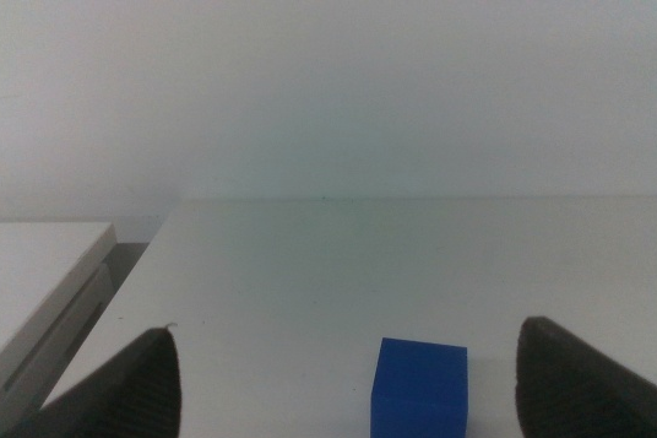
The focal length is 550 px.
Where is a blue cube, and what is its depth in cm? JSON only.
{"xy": [421, 382], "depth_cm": 29.8}
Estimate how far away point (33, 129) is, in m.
0.617
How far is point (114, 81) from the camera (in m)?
0.589
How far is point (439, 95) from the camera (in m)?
0.581
